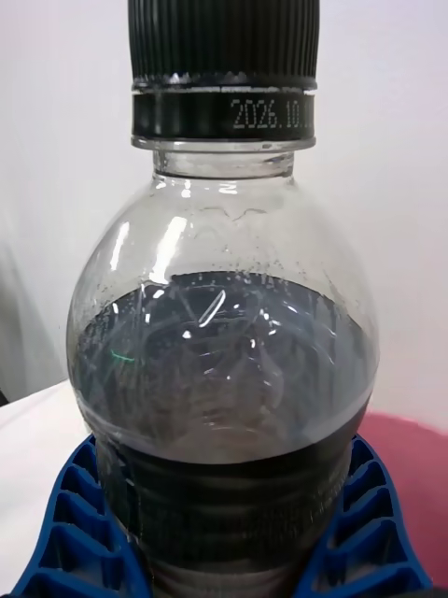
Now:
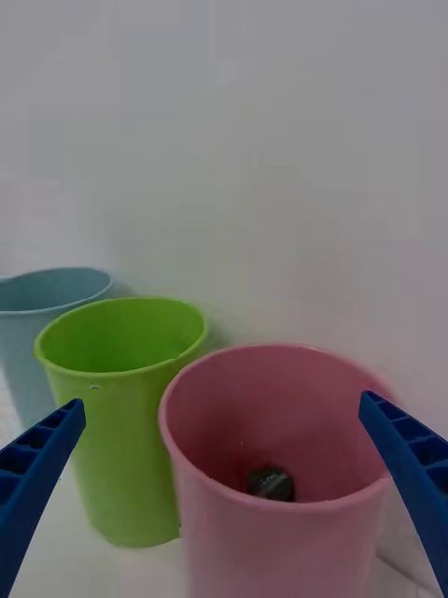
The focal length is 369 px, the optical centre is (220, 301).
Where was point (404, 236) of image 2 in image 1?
out of view
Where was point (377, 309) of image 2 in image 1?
out of view
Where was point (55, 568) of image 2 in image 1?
out of view
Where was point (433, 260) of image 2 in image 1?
out of view
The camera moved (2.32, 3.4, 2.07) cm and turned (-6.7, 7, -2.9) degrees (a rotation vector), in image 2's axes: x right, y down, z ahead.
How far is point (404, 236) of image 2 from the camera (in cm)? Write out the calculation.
In image 1: out of view, so can't triangulate
Depth by eye ≈ 26.6 cm
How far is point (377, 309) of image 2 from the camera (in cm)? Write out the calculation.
In image 1: out of view, so can't triangulate
Depth by eye ≈ 29.5 cm
